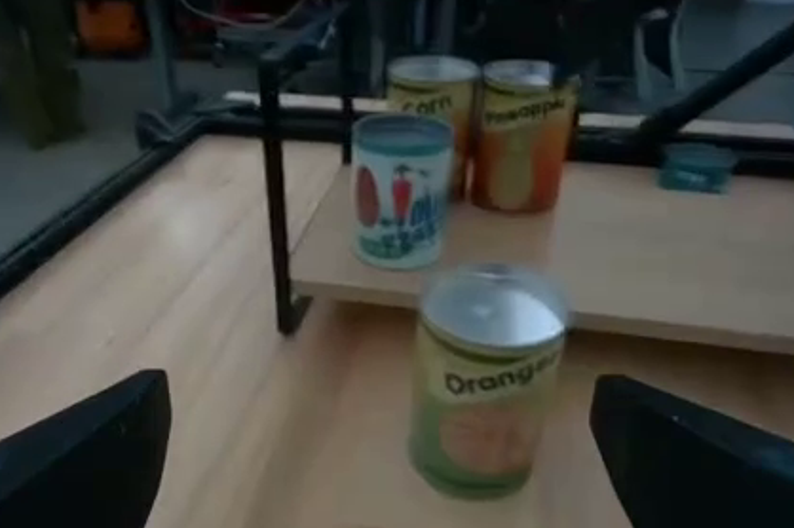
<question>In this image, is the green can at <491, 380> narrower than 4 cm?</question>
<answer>No</answer>
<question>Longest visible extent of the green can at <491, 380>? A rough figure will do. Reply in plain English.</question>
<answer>Around 11 cm, longest side.</answer>
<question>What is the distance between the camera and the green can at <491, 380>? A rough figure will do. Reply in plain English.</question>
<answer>I'd estimate 26 cm.</answer>
